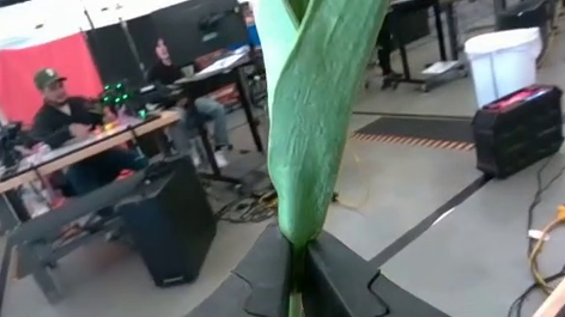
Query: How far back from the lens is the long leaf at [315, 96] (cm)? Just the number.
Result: 8.1
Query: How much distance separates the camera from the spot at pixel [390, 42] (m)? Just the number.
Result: 4.666
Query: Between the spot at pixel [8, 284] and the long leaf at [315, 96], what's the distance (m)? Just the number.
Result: 3.461
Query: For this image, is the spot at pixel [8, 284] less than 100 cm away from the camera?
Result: no
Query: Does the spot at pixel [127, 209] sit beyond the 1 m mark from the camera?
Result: yes
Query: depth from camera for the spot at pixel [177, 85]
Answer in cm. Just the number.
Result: 296.0
